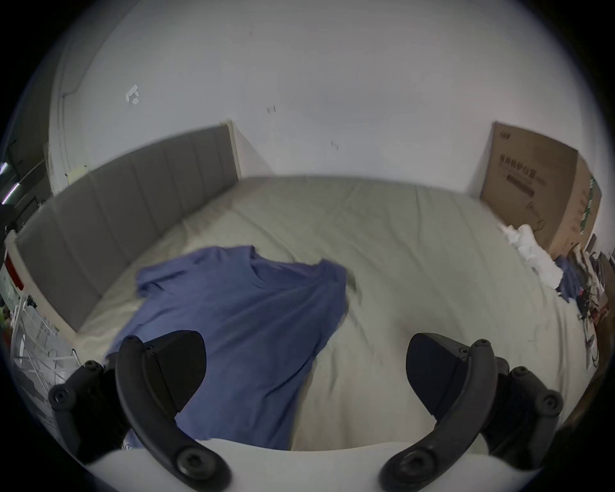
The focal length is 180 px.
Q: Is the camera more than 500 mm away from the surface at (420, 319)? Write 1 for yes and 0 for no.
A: 0
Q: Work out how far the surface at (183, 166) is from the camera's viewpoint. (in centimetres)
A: 60.5 cm
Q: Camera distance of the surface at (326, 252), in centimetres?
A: 40.4 cm
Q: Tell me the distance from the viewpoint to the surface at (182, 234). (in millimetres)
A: 513 mm
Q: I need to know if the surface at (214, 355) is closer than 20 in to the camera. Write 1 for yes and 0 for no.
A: 1
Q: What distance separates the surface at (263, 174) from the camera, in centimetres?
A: 100.7 cm
